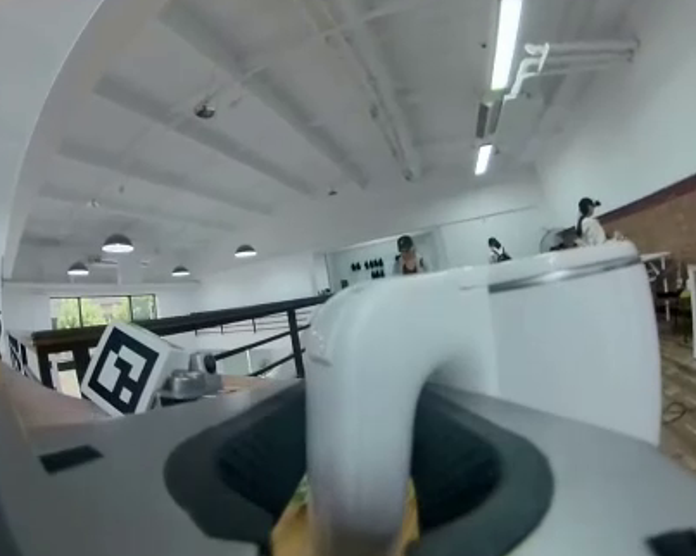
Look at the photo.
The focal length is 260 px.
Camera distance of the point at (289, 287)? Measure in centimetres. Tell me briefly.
The range from the camera to the point at (289, 287) is 743.8 cm.
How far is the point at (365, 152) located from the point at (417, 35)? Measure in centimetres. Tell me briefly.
From the point at (365, 152) to the point at (417, 35) it is 296.1 cm.
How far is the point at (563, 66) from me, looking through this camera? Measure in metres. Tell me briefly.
Along the camera's viewing axis, the point at (563, 66) is 1.703 m out.
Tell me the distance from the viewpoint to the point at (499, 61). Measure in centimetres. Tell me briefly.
Looking through the camera, the point at (499, 61) is about 180.1 cm away.
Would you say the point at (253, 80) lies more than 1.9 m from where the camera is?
yep
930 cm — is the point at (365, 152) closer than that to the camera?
yep
